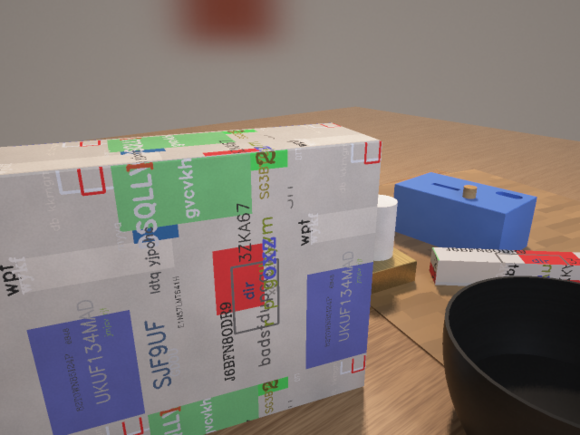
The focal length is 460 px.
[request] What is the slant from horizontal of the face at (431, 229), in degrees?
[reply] 90 degrees.
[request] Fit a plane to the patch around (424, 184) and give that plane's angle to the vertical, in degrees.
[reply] 90 degrees.
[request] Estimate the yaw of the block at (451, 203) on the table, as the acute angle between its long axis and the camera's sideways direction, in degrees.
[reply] 48 degrees.
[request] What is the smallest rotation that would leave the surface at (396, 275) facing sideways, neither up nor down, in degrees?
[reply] 0 degrees.
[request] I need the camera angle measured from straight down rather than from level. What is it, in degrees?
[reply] 68 degrees.
